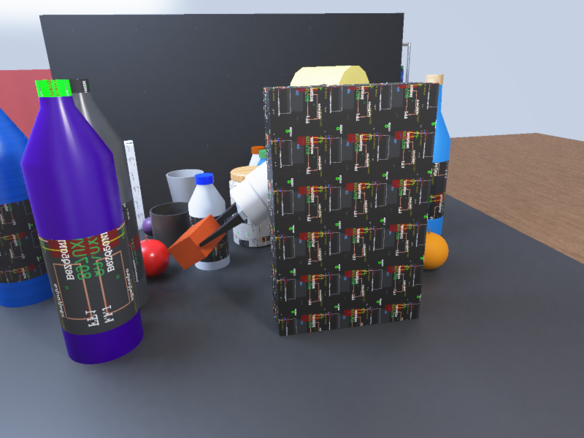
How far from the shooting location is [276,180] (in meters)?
0.451

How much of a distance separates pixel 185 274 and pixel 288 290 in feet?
0.838

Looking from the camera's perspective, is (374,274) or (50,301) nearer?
(374,274)

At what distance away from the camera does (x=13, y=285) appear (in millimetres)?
590

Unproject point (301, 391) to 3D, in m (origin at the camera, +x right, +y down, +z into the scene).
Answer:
(0.010, 0.179, 0.428)

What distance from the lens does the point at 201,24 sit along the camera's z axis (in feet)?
3.845

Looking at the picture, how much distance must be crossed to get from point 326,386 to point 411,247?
194 millimetres

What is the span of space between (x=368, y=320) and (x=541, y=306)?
0.809ft

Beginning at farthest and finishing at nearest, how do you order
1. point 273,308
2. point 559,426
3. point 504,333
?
point 273,308 → point 504,333 → point 559,426

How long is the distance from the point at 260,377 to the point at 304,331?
93 mm

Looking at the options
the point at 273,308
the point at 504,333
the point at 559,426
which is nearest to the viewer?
the point at 559,426

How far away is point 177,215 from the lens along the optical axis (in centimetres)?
74.4

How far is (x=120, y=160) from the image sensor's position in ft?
1.740

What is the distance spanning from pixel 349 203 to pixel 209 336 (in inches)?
9.55

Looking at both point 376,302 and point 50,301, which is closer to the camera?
point 376,302

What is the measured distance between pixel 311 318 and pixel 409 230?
0.163 m

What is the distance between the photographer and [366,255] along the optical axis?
50.1cm

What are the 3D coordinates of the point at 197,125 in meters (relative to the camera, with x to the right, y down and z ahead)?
(-0.288, -0.286, 1.259)

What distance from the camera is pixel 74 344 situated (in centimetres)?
47.1

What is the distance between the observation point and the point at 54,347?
0.510 meters

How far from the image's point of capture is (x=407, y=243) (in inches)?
19.91

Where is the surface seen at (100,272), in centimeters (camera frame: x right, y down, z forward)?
(-20.8, 5.8, 44.9)
